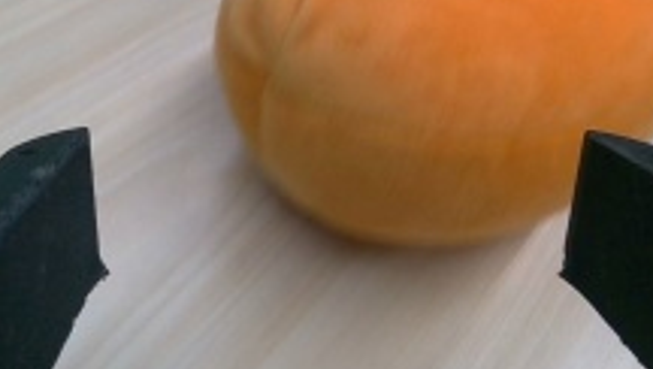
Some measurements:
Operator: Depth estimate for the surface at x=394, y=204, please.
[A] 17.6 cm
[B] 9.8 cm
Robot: [A]
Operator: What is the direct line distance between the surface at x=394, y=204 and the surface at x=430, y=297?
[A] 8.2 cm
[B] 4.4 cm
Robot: [B]
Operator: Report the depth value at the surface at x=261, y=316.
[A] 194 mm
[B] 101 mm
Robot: [A]
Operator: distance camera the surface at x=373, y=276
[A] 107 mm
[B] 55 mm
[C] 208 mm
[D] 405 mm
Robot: [C]
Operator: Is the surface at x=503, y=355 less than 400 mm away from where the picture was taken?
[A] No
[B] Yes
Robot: [B]
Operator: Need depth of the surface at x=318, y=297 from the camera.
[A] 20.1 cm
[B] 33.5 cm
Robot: [A]
